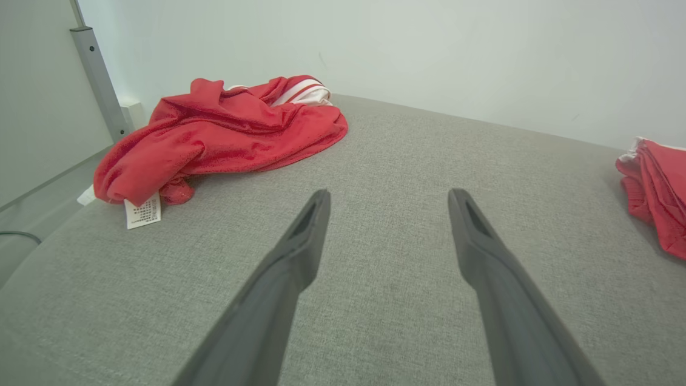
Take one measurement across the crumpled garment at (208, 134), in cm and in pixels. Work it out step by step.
Real size ≈ 27.0 cm
Edges: (94, 176), (329, 90)
Size in pixels = √((329 - 94)² + (176 - 90)²) = 250 px
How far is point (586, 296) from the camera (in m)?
0.229
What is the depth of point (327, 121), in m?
0.364
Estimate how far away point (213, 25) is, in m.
0.695
